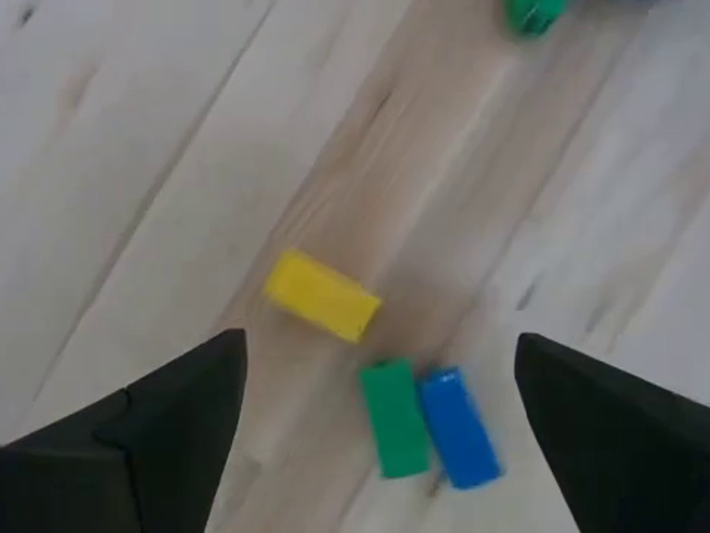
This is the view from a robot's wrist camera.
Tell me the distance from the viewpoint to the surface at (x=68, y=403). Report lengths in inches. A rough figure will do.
Approx. 7 inches.
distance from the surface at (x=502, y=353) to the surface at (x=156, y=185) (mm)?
Approx. 144 millimeters.
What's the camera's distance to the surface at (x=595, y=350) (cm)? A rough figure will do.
Approx. 18 centimeters.
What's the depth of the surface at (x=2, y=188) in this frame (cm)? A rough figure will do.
Approx. 17 centimeters.
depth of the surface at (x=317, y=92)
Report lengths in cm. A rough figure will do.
Approx. 18 centimeters.
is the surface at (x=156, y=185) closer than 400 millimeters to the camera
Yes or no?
Yes.
